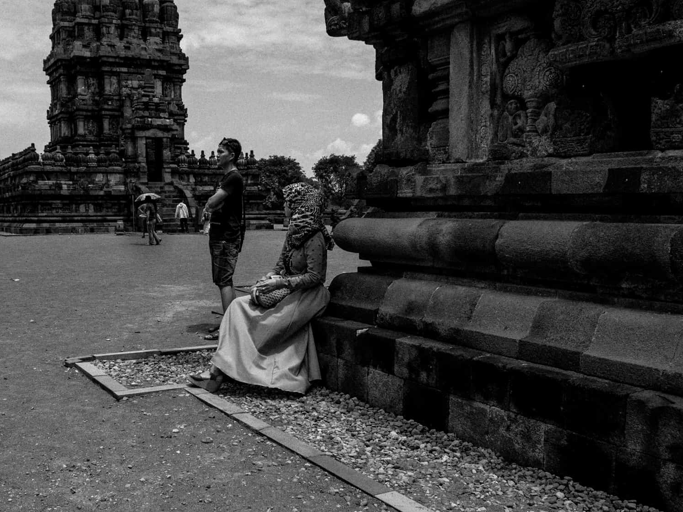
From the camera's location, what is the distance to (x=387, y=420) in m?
5.13

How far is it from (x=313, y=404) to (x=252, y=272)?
9623 mm

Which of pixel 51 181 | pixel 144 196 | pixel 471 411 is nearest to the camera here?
pixel 471 411

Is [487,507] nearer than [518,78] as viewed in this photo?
Yes

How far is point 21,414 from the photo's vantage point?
17.5 feet

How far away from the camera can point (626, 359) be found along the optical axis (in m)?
3.86

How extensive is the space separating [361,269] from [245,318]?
115 centimetres

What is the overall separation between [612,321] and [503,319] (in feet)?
2.53

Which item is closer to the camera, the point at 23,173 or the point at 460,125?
the point at 460,125

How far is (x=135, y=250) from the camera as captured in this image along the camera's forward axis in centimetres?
2237

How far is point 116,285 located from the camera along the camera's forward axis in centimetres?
1295

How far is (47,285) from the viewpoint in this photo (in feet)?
42.6

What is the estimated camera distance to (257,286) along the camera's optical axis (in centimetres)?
580

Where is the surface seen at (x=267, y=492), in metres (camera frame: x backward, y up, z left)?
(-3.92, -1.24, 0.39)

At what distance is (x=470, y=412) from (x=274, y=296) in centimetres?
191

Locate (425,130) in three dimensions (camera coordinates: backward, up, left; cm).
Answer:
(-620, 104, -70)

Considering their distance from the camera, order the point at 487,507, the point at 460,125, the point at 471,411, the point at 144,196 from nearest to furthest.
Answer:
the point at 487,507
the point at 471,411
the point at 460,125
the point at 144,196

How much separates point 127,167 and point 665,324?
4032cm

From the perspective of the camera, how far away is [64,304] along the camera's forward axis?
417 inches

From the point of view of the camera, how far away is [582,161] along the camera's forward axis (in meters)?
4.74

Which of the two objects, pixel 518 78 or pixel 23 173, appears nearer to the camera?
pixel 518 78

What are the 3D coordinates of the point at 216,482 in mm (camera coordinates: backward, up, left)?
(-4053, -1227, 674)

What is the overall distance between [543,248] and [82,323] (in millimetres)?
6381
